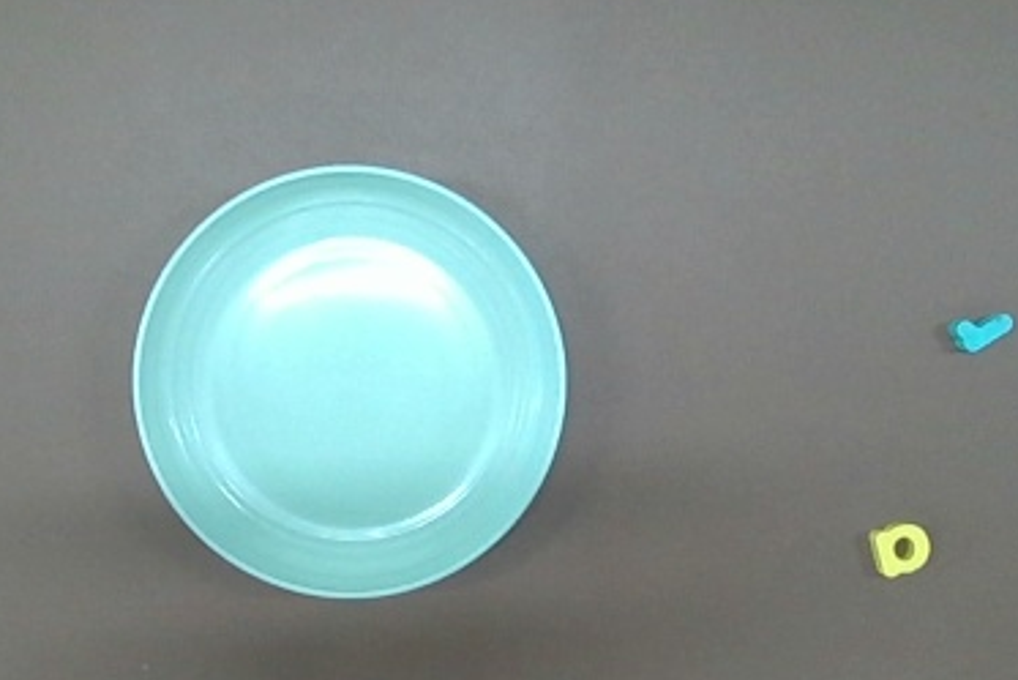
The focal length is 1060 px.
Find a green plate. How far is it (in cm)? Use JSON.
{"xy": [347, 386], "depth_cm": 50.1}
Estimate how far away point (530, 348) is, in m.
0.488
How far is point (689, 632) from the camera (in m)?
0.523
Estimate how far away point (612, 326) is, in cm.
50.5
